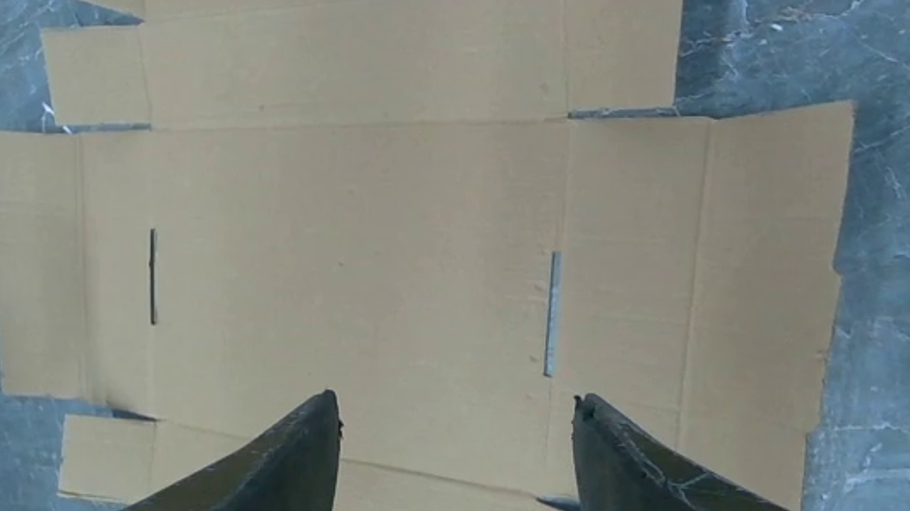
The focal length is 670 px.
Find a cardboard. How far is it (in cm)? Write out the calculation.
Pixel: (365, 60)
Endpoints: (363, 1), (377, 121)
Size in pixels = √((377 − 363)² + (121 − 1)²) = 121 px
Real size ≈ 6.0 cm
Depth = focal length × real size / size in pixels = 670 × 6.0 / 121 = 33.2 cm
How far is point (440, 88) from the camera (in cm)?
32.2
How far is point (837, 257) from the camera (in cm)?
26.7
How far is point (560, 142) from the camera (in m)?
0.30
